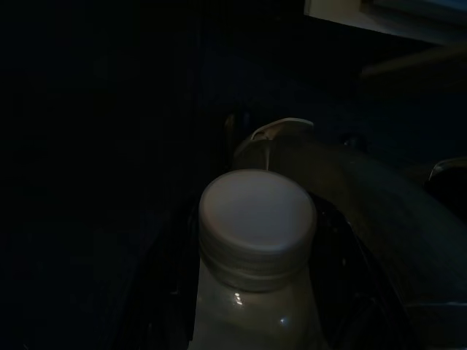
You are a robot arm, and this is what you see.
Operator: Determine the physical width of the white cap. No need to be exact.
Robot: 32 mm
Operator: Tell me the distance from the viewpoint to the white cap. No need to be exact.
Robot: 84 mm
